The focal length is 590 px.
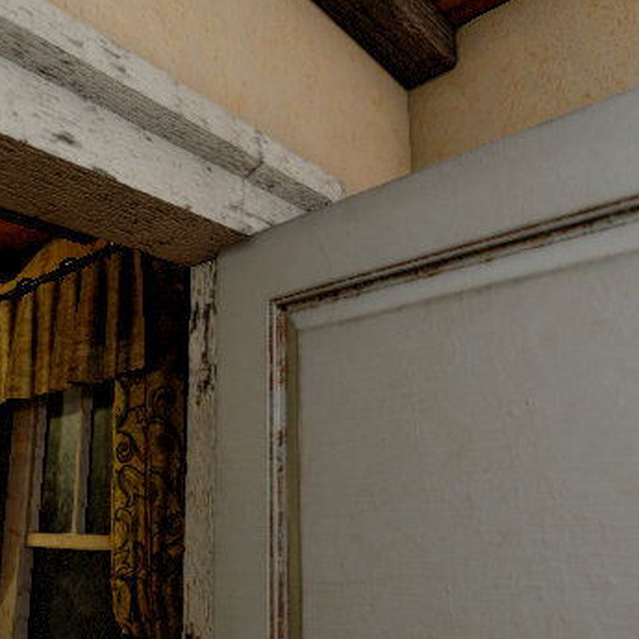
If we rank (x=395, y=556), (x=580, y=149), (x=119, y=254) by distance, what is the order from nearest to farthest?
(x=580, y=149) < (x=395, y=556) < (x=119, y=254)

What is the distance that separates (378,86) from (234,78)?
593 mm

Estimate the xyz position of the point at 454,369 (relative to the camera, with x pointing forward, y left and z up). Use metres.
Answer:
(0.83, -0.20, -0.07)

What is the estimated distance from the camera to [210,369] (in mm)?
1239

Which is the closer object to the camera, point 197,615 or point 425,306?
point 425,306

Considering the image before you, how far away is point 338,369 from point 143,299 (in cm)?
149

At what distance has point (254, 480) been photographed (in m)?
1.05

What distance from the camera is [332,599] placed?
891mm

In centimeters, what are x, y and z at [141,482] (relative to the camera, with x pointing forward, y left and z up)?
(209, 61, -57)

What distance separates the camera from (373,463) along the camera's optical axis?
0.89m

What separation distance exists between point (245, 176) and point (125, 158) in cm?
26

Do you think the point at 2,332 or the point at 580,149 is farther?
the point at 2,332

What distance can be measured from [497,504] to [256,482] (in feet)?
1.50

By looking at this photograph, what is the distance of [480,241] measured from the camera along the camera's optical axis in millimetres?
850

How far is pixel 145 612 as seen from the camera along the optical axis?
6.44 ft

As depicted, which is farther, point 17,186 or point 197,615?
point 197,615

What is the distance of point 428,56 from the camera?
169cm

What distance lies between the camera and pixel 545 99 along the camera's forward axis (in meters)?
1.52

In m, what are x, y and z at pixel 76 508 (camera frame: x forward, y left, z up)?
(2.64, 1.04, -0.83)

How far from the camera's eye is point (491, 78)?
1.64 metres

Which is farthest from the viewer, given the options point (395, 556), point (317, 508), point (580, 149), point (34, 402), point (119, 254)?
point (34, 402)

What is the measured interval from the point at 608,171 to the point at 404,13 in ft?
3.30

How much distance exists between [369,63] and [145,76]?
2.84 feet
